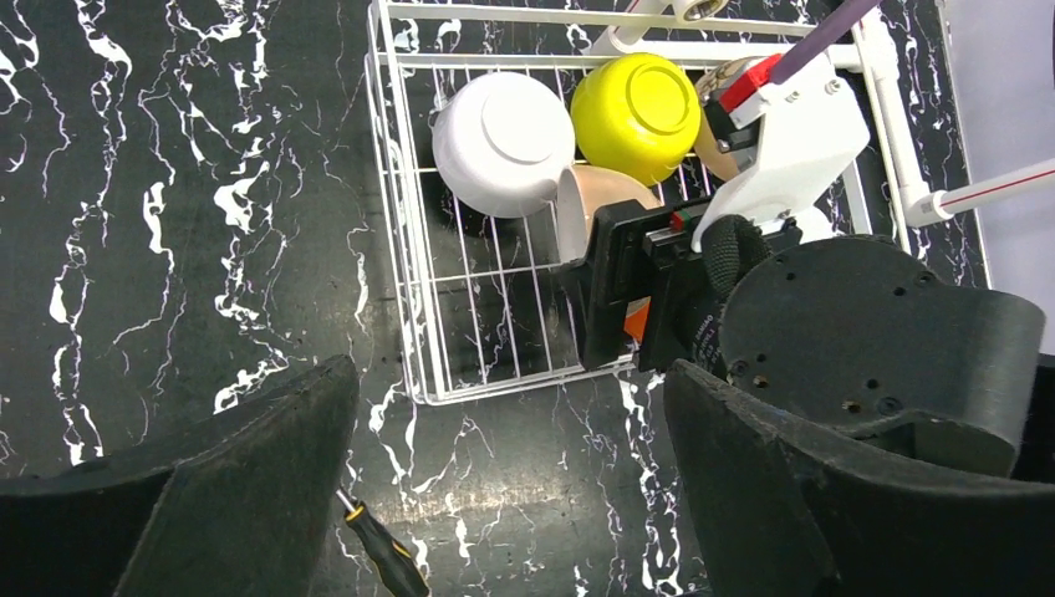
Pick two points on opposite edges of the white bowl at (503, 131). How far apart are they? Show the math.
Real size ~ 10.2 cm
Opposite edges: (470, 205), (536, 81)
Size in pixels = sqrt((536 - 470)**2 + (205 - 81)**2) = 140 px
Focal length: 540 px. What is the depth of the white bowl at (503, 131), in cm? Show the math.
Distance from the camera = focal length * real size / size in pixels = 540 * 10.2 / 140 = 39.3 cm
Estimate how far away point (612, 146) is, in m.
0.428
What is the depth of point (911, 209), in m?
0.606
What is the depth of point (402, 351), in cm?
42.6
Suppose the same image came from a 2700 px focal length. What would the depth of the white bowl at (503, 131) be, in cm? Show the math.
Distance from the camera = focal length * real size / size in pixels = 2700 * 10.2 / 140 = 196.7 cm
